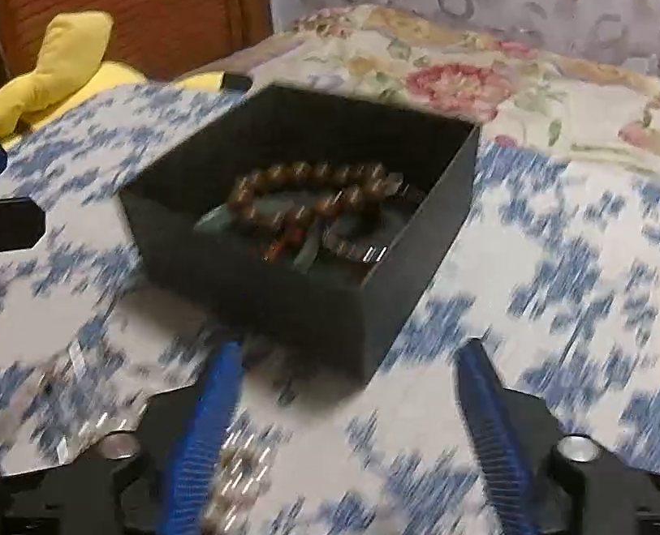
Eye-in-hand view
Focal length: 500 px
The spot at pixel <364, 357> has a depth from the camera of 18 centimeters.
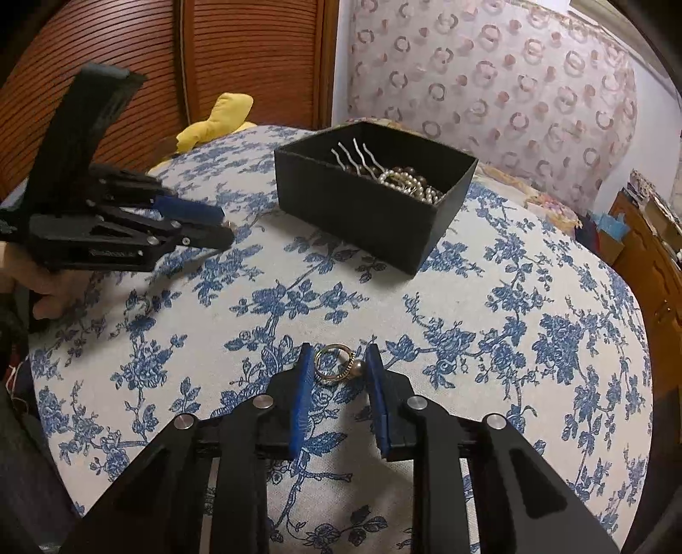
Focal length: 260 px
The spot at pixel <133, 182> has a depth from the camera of 14 centimeters.
